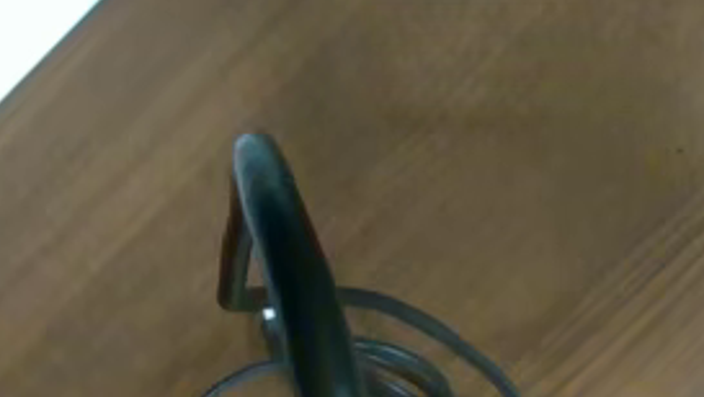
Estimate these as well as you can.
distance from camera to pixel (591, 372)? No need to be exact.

0.46m.

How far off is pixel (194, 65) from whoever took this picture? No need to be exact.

0.57m.

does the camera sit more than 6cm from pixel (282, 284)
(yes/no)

Yes.

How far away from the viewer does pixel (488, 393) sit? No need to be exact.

0.47m.

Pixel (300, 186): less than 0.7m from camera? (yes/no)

Yes.

